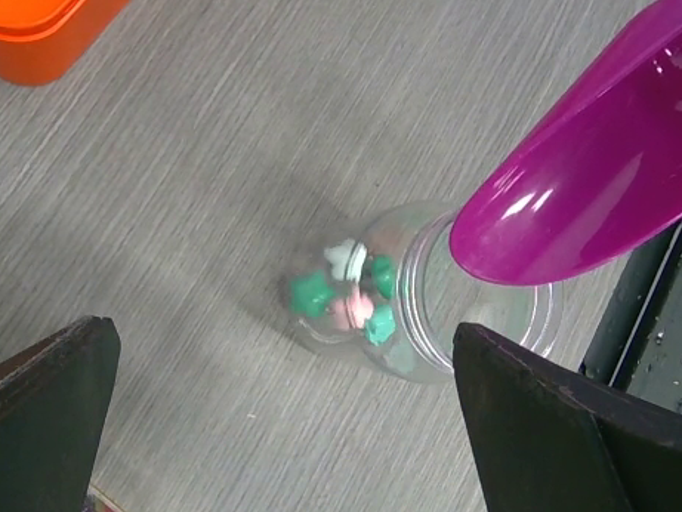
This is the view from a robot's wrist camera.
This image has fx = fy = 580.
* **est. distance the spot at x=76, y=141 to the spot at x=0, y=61 (cm):** 4.7
* **the spot at x=622, y=262 to the spot at x=119, y=122 dist (cm):** 32.9
* **the spot at x=191, y=379 depth from viewpoint (cm):** 28.3
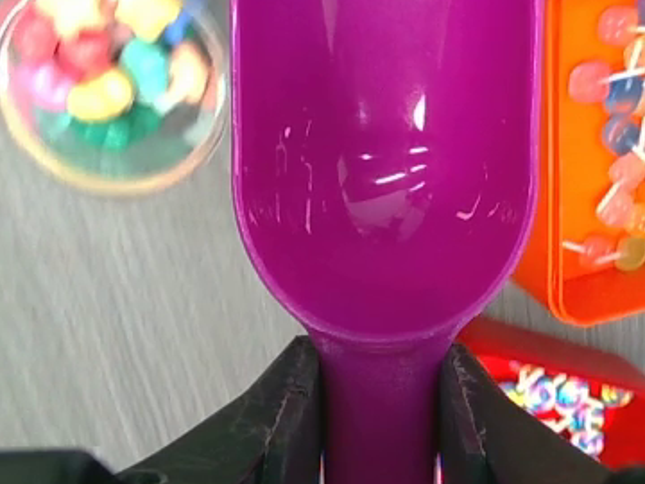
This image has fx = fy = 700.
* **est. distance the spot at x=445, y=379 to the spot at x=25, y=24 (cm):** 21.7
* **the spot at x=624, y=359 to the spot at x=450, y=454 dist (cm):** 38.0
* **the spot at x=450, y=454 depth from viewpoint (cm):** 10.6
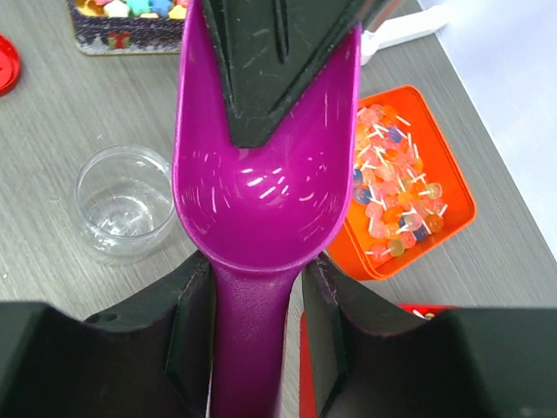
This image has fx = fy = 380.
* **est. distance the spot at x=109, y=301 to the spot at x=197, y=311 (cm):** 26.8
* **the spot at x=347, y=352 to the spot at x=374, y=302 dist (cm):** 2.1
* **the spot at x=162, y=340 depth from viewpoint (cm):** 6.7
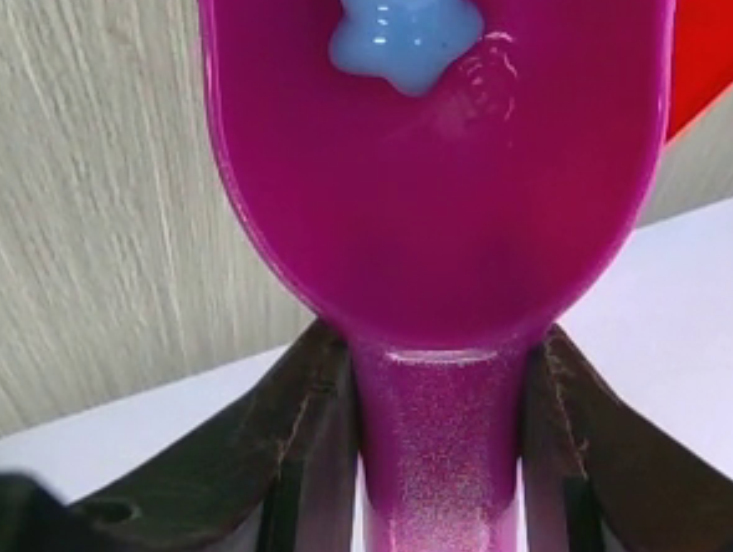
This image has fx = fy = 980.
* **est. distance the spot at x=729, y=68 to the spot at x=157, y=481 (cm):** 40.7
* **the spot at x=577, y=336 to the spot at x=140, y=443 dist (cm):** 30.1
* **the spot at x=438, y=83 depth from viewpoint (cm):** 13.8
